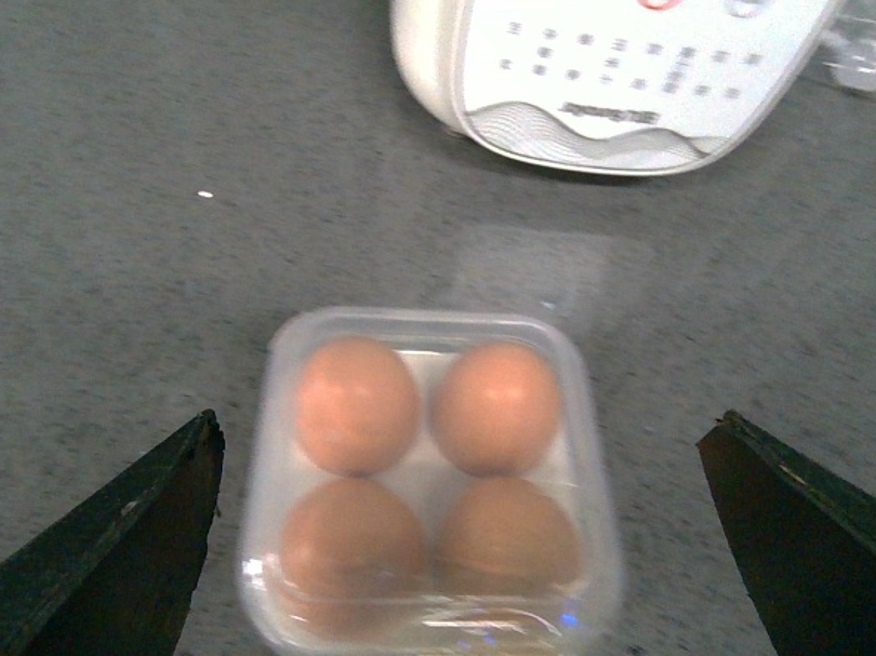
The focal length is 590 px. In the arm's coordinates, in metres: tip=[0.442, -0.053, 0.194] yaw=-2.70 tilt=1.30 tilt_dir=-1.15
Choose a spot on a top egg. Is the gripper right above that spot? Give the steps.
Top egg: at (357, 396)
Going straight down, the gripper lands at: (419, 572)
Error right in the picture ~ -0.019 m
Error up in the picture ~ 0.044 m
Picture right, in the arm's axes = (cos(yaw), sin(yaw)) = (cos(-2.70), sin(-2.70)) = (-0.904, -0.427)
Picture up, in the arm's axes = (-sin(yaw), cos(yaw)) = (0.427, -0.904)
Move = error right * picture right + error up * picture up = -0.019 * (-0.904, -0.427) + 0.044 * (0.427, -0.904) = (0.036, -0.032) m
New position = tip + move = (0.442, -0.053) + (0.036, -0.032) = (0.478, -0.085) m
Length of the move = sqrt(0.036**2 + (-0.032)**2) = 0.048 m
Lined up (within 0.02 m)? 0.048 >= 0.02, so no
